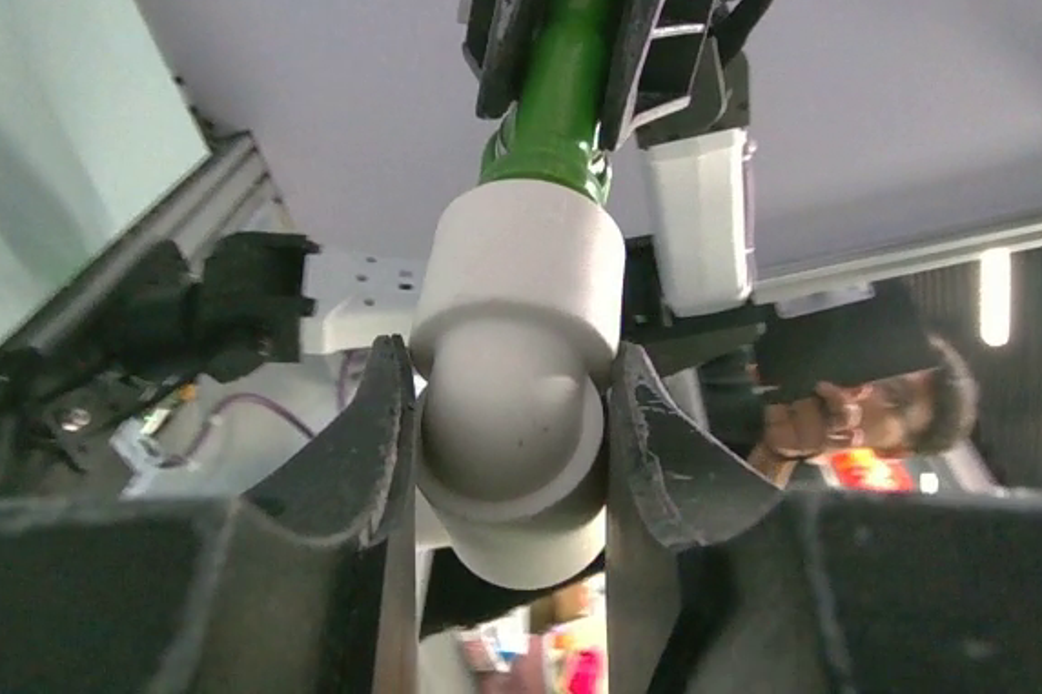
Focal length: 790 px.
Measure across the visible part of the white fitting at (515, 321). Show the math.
Actual span ≈ 7.0 cm
Endpoints: (495, 581), (527, 180)
Apparent span = sqrt((527 - 495)^2 + (581 - 180)^2) = 402 px
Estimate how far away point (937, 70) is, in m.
0.74
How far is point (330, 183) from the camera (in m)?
0.84
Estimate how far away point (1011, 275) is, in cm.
400.9
